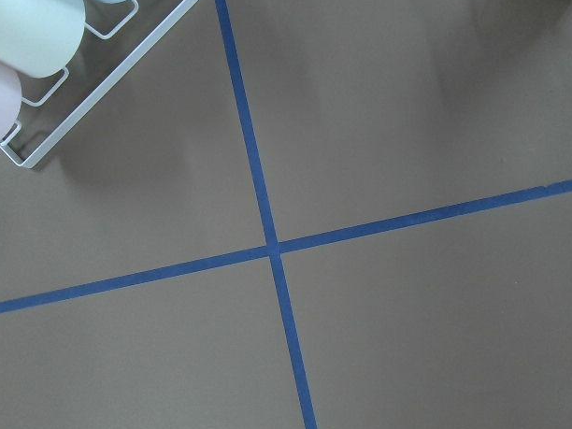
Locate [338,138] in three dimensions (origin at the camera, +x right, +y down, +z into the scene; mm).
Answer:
(46, -65, 376)

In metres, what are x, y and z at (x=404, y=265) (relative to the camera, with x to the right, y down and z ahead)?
(0.100, 0.044, 0.367)

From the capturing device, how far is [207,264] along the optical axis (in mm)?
381

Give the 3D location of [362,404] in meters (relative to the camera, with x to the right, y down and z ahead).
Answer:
(0.064, 0.160, 0.365)

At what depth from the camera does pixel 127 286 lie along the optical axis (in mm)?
387

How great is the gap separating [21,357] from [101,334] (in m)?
0.08

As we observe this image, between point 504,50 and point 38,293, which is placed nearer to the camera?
point 504,50

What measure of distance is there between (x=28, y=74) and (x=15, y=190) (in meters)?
0.13

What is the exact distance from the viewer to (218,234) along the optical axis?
382mm

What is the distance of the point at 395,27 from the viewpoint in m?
0.38

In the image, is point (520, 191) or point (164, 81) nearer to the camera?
point (520, 191)

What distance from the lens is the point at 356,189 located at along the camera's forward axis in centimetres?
37.3

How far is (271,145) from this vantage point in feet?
1.25

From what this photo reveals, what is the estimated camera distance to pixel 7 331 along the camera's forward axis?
39.5 centimetres

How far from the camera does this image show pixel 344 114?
37.7 centimetres

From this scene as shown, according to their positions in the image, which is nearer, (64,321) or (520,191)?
(520,191)

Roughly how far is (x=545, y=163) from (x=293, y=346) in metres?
0.26

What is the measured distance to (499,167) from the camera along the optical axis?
363 mm

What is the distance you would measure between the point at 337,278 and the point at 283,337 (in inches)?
2.71

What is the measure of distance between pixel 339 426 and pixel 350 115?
266 millimetres

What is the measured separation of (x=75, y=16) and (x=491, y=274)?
37.3 centimetres
